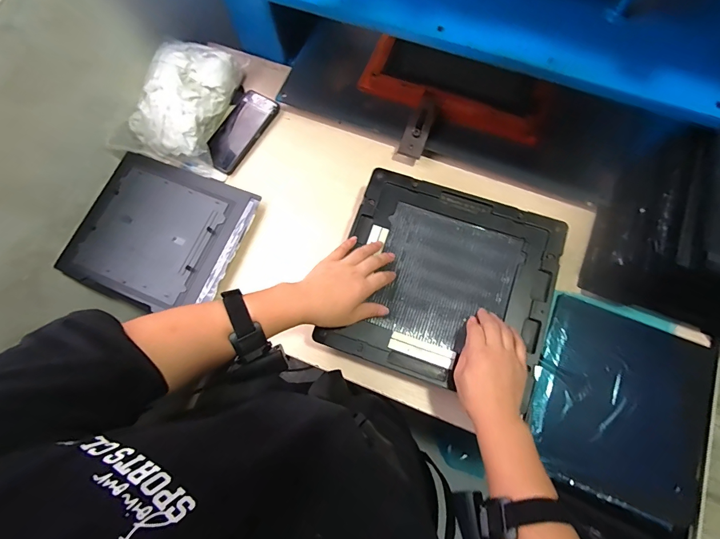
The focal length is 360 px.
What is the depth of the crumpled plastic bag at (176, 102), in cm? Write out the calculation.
Opposite edges: (203, 44), (166, 164)
Physical size ≈ 21.2 cm
Size in pixels = √((203 - 166)² + (164 - 44)²) = 126 px
Distance = focal length × physical size / size in pixels = 360 × 21.2 / 126 = 60.6 cm
